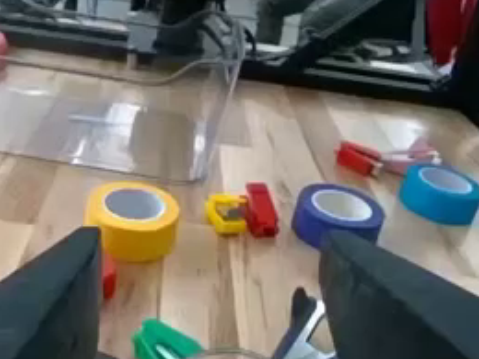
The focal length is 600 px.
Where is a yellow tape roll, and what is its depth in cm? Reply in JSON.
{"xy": [133, 212], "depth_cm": 38.4}
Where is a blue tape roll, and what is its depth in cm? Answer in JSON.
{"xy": [441, 194], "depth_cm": 44.9}
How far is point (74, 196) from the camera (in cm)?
41.6
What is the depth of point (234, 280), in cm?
35.9
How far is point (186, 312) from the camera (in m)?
0.330
